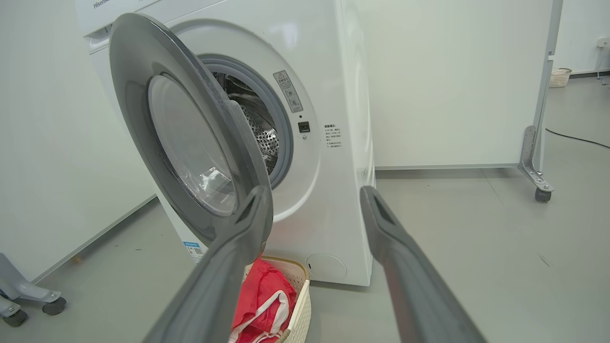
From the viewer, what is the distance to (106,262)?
1039 millimetres

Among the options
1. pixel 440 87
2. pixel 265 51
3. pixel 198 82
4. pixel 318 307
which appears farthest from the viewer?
pixel 440 87

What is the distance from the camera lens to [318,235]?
0.583m

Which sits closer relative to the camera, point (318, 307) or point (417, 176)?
point (318, 307)

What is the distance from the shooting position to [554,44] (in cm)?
70.1

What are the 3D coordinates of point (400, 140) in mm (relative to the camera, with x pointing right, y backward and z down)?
(429, -1023, -214)

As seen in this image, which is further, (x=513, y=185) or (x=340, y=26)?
(x=513, y=185)

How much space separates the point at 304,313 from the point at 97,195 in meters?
1.117

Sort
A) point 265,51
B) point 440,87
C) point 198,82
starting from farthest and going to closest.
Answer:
1. point 440,87
2. point 265,51
3. point 198,82

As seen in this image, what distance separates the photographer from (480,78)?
0.820m

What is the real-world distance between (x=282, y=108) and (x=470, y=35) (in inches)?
30.21

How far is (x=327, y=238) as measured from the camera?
581mm

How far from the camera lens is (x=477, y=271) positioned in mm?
622

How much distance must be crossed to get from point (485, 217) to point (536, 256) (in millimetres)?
201

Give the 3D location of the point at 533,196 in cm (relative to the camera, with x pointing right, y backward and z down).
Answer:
(85.1, -82.2, 3.0)

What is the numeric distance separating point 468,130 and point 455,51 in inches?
12.07

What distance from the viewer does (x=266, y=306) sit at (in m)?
0.524

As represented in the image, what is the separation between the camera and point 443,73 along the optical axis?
33.38 inches

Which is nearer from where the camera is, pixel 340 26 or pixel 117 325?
pixel 340 26

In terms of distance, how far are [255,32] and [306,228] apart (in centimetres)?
42.3

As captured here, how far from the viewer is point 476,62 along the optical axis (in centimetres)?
80.0

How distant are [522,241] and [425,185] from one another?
0.440 meters

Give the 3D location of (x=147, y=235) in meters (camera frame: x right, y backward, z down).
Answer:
(-0.794, -1.174, 0.237)
